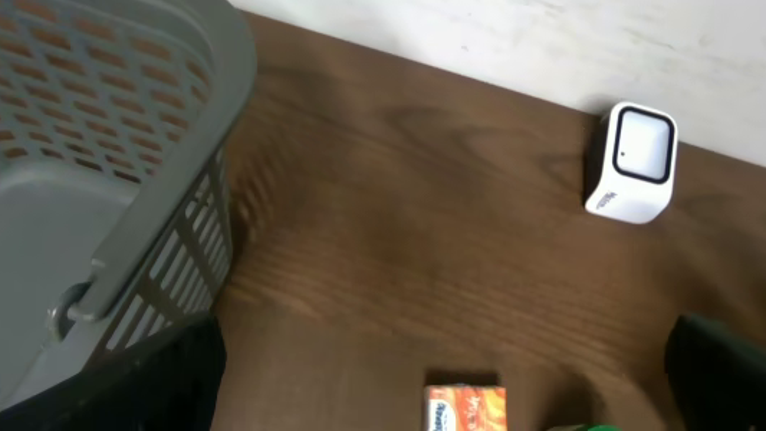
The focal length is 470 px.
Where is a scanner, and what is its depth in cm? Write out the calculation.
Pixel: (638, 165)
Endpoints: (624, 222), (637, 103)
Span in pixels = √((637 − 624)² + (222 − 103)²) = 120 px
True span ≈ 14.2 cm
Depth = focal length × true span ÷ span in pixels = 470 × 14.2 ÷ 120 = 55.6 cm
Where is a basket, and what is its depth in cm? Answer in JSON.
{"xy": [95, 160], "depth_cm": 42.9}
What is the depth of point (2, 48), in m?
0.314
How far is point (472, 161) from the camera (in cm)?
57.0
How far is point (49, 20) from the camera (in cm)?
28.3
